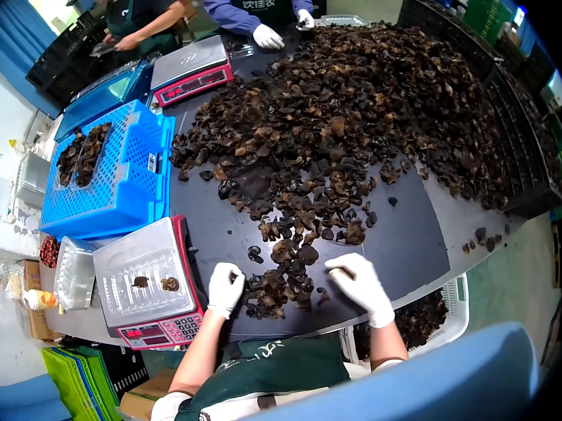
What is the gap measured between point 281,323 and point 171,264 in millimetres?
287

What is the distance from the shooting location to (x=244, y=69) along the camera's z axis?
0.682 m

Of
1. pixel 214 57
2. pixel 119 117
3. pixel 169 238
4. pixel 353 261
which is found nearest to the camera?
pixel 353 261

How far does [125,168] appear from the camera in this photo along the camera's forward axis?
1.380 ft

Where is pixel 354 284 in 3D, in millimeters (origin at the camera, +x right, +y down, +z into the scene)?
(134, 130, 355)

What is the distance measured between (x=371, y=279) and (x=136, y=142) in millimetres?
673

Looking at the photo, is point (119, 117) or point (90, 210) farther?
point (119, 117)

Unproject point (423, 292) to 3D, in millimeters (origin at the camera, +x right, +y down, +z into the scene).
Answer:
(383, 211, 450)

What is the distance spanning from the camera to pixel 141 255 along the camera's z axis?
41.7 centimetres

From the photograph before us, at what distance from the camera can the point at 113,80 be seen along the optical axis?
0.542m

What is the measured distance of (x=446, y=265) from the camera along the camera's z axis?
18.68 inches

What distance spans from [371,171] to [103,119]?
85.1 cm

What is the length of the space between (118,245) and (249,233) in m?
0.344

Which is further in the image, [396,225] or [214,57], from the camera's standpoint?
[214,57]

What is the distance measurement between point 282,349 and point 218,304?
0.167m

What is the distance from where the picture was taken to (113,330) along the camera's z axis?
450 millimetres

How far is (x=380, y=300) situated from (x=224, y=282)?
319 mm

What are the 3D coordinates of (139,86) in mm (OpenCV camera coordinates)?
(-520, -480, 586)

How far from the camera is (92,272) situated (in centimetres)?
48.2

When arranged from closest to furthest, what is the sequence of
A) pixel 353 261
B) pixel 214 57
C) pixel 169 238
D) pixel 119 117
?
1. pixel 353 261
2. pixel 169 238
3. pixel 119 117
4. pixel 214 57

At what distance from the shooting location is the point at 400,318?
2.414ft

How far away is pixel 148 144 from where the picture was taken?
540 mm

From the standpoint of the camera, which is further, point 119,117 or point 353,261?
point 119,117
